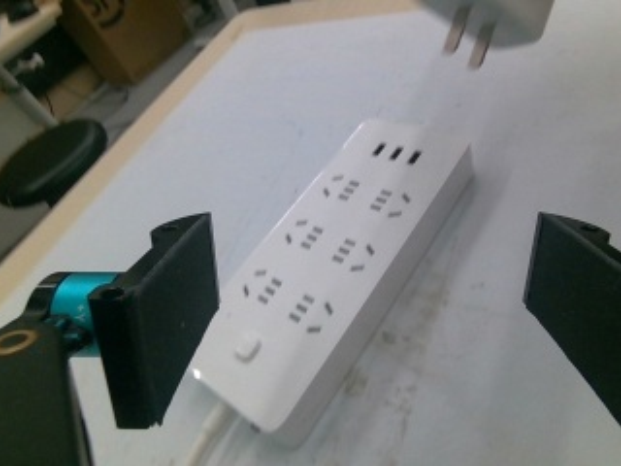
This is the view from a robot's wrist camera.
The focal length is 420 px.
How far is the surface at (443, 416) from me, looking through this camera?
[1] 19.6 cm
[2] 12.0 cm
[3] 31.9 cm
[4] 52.1 cm

1

Camera-to-surface at (315, 247) range?
[1] 4.8 cm
[2] 8.4 cm
[3] 25.5 cm
[4] 14.6 cm

3

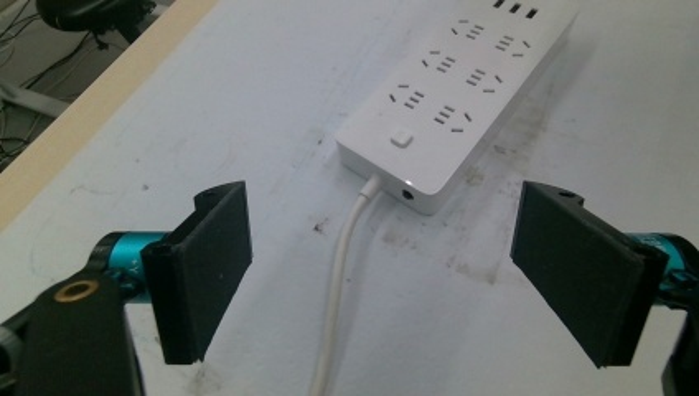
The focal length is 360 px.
How far is the surface at (192, 192) from me, looking through this camera?
[1] 19.7 cm
[2] 28.3 cm

2

Camera-to-surface at (531, 47) range?
[1] 26.8 cm
[2] 40.7 cm
[3] 61.8 cm

1

